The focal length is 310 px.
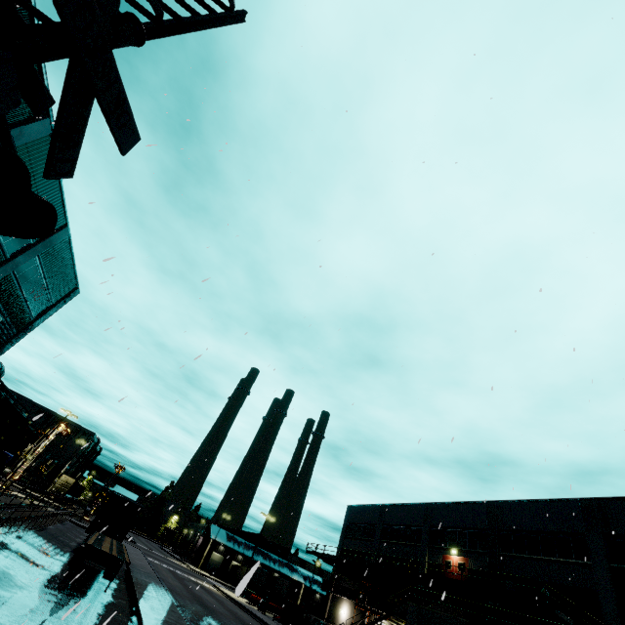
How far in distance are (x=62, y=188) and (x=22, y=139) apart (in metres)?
4.29

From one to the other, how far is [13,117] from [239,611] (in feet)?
140

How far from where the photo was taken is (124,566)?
2639 centimetres

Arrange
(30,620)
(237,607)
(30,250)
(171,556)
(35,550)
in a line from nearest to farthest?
(30,620) → (35,550) → (30,250) → (237,607) → (171,556)

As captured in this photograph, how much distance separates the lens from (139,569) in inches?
952

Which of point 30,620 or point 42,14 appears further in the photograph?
point 30,620

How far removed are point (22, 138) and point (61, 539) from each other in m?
28.2

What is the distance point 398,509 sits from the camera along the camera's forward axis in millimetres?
38875

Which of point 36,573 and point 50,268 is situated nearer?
point 36,573

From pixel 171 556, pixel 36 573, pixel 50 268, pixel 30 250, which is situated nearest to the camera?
pixel 36 573

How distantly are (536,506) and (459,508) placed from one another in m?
7.89

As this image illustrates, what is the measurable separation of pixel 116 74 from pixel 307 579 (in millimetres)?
103492

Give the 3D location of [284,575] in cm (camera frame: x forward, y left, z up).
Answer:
(7475, 666, -6295)

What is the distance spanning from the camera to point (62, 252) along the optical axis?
23031 millimetres

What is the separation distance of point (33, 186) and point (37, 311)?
11927 mm

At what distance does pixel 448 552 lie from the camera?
3041cm

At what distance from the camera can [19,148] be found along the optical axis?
15.3 meters

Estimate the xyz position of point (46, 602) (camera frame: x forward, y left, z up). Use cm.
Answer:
(1083, 922, -1003)

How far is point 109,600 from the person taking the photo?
1471 centimetres

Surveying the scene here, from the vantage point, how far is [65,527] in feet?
101

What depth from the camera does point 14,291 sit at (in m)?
20.9

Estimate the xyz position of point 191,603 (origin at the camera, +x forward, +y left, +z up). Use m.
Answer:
(22.91, 8.84, -21.30)

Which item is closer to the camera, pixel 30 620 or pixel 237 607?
pixel 30 620
